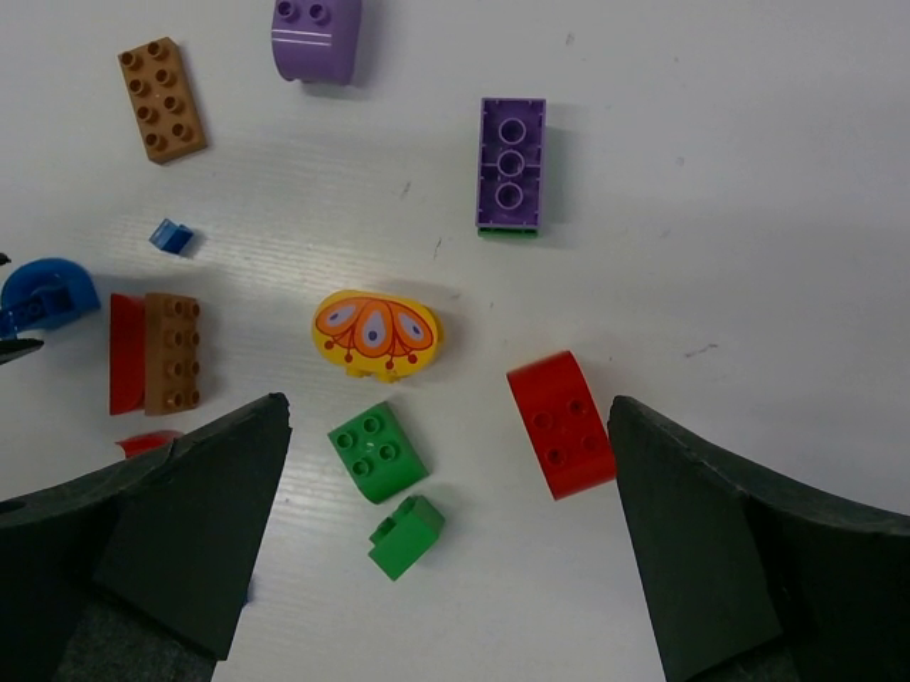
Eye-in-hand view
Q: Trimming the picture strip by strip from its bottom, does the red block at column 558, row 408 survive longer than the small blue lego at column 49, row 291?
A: No.
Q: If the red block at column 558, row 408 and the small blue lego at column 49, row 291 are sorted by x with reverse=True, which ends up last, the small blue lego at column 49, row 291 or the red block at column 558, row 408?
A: The small blue lego.
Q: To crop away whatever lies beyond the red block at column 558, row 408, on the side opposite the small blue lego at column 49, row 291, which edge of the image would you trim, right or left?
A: Right.
